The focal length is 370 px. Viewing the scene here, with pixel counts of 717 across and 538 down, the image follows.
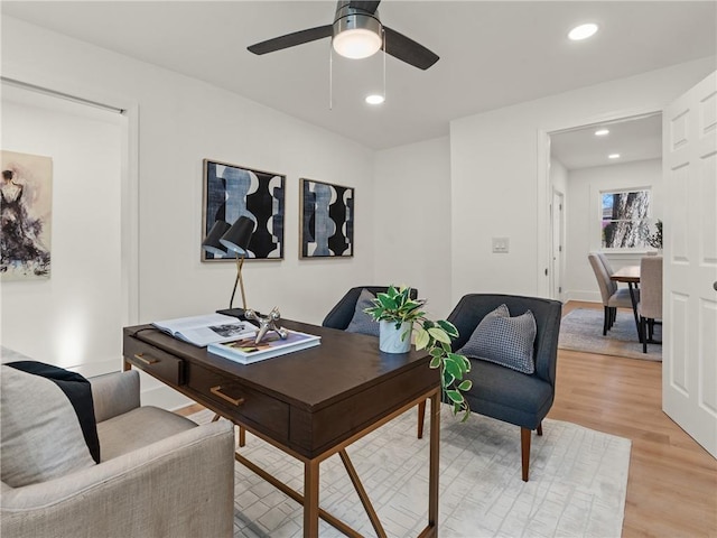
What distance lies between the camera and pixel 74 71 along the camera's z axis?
2.25m

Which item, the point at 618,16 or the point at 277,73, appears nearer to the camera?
the point at 618,16

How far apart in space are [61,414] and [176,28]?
2.19 m

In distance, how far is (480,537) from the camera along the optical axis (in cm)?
146

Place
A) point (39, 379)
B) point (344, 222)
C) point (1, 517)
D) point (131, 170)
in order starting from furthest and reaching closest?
point (344, 222) > point (131, 170) > point (39, 379) > point (1, 517)

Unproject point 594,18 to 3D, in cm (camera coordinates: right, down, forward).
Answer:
(131, -139, 205)

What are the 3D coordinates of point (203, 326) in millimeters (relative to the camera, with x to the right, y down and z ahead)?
(-685, 255, 1635)

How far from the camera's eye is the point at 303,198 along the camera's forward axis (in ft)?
12.1

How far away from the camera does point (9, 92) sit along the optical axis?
9.55 ft

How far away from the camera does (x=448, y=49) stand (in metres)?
2.38

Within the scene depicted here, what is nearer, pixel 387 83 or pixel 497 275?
pixel 387 83

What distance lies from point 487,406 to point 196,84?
298 centimetres

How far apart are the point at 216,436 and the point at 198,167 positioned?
93.3 inches

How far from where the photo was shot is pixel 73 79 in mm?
2246

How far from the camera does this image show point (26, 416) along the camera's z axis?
2.78ft

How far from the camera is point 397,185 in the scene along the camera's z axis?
4586 mm

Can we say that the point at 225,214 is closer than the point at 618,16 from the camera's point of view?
No

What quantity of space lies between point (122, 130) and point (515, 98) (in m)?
3.04

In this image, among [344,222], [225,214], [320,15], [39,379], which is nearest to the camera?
[39,379]

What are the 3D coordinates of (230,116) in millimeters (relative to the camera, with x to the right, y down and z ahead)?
(-1055, -1257, 3047)

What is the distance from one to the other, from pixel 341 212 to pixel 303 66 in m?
1.76

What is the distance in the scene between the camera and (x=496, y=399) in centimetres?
188

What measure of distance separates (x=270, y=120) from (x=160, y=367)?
2.62 m
